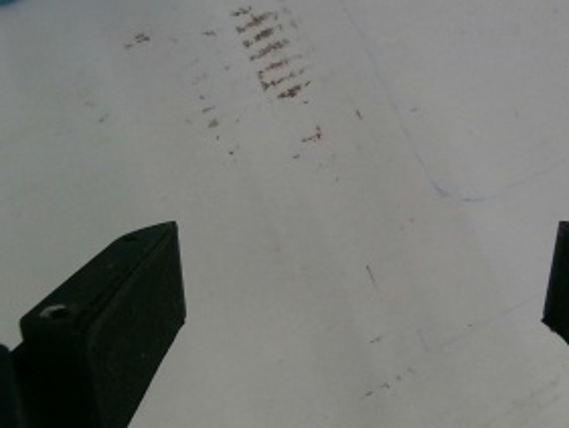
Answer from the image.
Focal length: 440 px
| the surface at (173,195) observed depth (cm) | 28.0 |
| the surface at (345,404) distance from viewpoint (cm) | 26.2 |
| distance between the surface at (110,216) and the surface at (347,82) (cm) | 17.4 |
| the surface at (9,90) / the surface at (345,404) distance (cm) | 28.4 |
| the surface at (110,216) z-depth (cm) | 27.7 |
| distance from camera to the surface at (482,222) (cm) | 28.2 |
